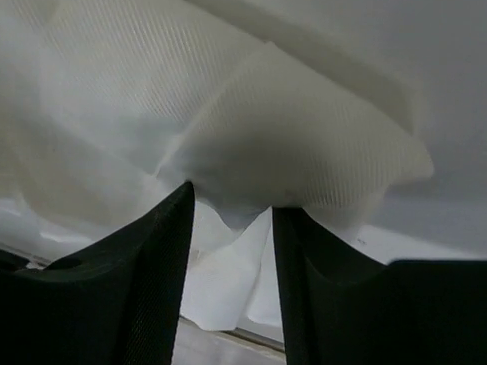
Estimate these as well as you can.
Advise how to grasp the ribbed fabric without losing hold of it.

Pinch a raised fold firmly.

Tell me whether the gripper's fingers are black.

Yes, they're black.

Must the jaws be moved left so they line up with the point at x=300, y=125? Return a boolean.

false

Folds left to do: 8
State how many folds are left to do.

There are 8 folds left to do.

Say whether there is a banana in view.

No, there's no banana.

